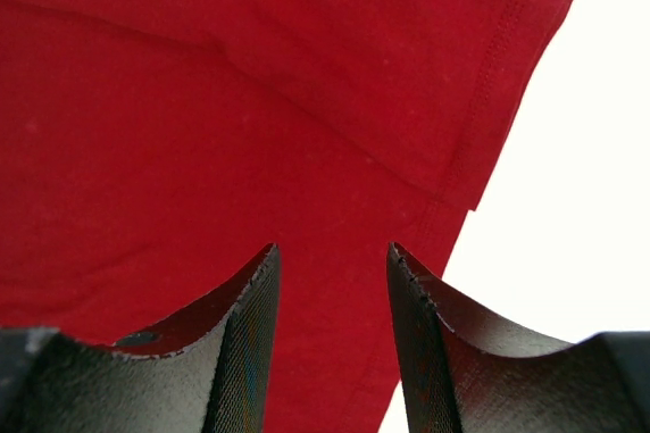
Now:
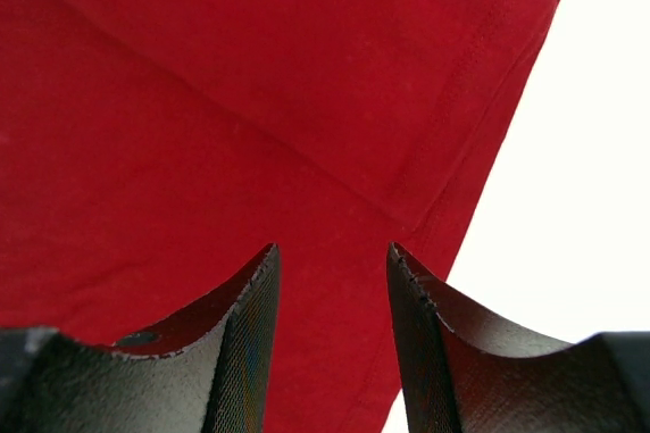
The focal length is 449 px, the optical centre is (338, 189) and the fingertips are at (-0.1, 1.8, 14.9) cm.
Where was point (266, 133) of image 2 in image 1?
[275, 121]
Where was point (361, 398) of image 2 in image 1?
[365, 381]
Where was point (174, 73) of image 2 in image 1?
[191, 64]
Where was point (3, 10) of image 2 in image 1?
[36, 10]
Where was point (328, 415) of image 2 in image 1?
[333, 397]
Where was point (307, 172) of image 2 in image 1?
[314, 158]
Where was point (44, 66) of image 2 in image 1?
[71, 60]
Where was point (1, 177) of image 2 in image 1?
[29, 163]
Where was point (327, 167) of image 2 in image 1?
[333, 154]
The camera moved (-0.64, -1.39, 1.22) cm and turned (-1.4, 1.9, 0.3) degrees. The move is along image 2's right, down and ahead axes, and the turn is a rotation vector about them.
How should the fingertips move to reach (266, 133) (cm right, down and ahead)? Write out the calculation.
Same point in image 1: (275, 121)
Lens distortion: small
Without the rotation = (275, 121) rotated by (1.4, -1.9, -0.3) degrees = (259, 110)
Parallax in y = 110 − 133 = -23 px
Pixels from centre = 110 − 189 = -79 px
Depth = (focal length × move down − pixels from centre × move ahead) ÷ parallax = (449 × (-1.39) − (-79) × 1.22) ÷ (-23) = (-624.11 − (-96.38)) ÷ (-23) = -527.73 ÷ (-23) = 22.9 cm
Right of the camera = (x − centre x) × depth ÷ focal length = (266 − 338) × 22.9 ÷ 449 = -3.7 cm
Down from the camera = (y − centre y) × depth ÷ focal length = (133 − 189) × 22.9 ÷ 449 = -2.9 cm
From the fingertips = (right, down, depth) − fingertips = (-3.7, -2.9, 22.9) − (-0.1, 1.8, 14.9) = (-3.6, -4.7, 8.0) cm
Would the fingertips close on that exact spot? no
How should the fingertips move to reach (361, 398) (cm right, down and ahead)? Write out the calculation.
Same point in image 1: (365, 381)
Lens distortion: small
Without the rotation = (365, 381) rotated by (1.4, -1.9, -0.3) degrees = (351, 368)
Parallax in y = 368 − 398 = -30 px
Pixels from centre = 368 − 189 = 179 px
Depth = (focal length × move down − pixels from centre × move ahead) ÷ parallax = (449 × (-1.39) − 179 × 1.22) ÷ (-30) = (-624.11 − 218.38) ÷ (-30) = -842.49 ÷ (-30) = 28.1 cm
Right of the camera = (x − centre x) × depth ÷ focal length = (361 − 338) × 28.1 ÷ 449 = 1.4 cm
Down from the camera = (y − centre y) × depth ÷ focal length = (398 − 189) × 28.1 ÷ 449 = 13.1 cm
From the fingertips = (right, down, depth) − fingertips = (1.4, 13.1, 28.1) − (-0.1, 1.8, 14.9) = (1.5, 11.3, 13.2) cm
Would the fingertips close on that exact spot? no
